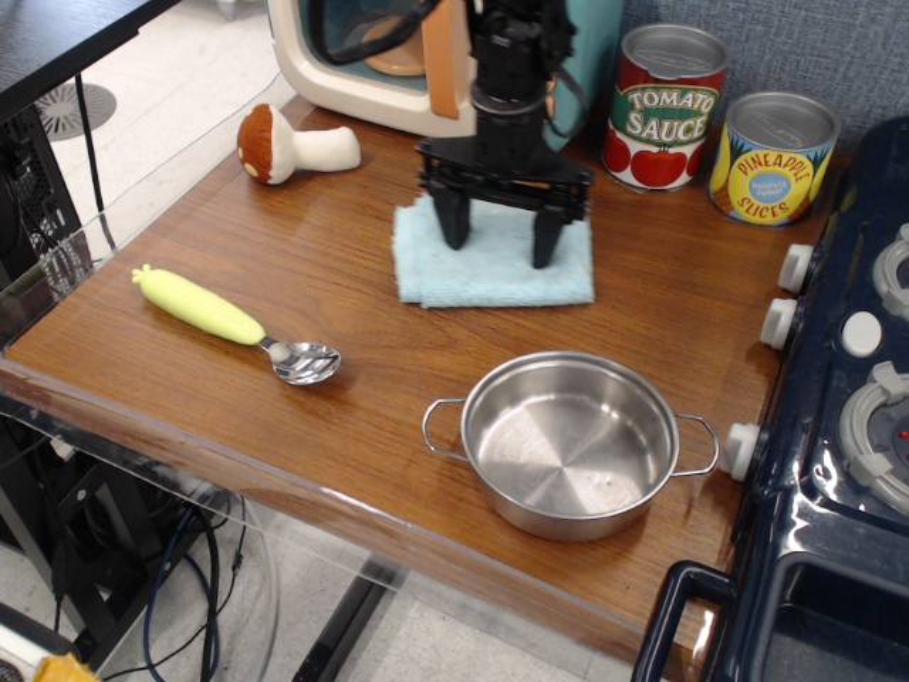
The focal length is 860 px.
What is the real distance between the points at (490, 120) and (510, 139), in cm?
1.5
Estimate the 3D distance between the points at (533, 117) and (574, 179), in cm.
4.1
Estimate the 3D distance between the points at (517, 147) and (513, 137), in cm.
0.6
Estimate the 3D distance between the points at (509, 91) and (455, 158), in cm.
5.9
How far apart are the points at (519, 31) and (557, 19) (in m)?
0.020
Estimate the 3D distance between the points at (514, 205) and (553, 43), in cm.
10.2
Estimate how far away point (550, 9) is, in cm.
40.8
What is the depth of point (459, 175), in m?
0.509
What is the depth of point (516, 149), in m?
0.469
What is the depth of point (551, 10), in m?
0.411
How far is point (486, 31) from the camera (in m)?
0.429
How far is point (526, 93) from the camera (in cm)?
44.3
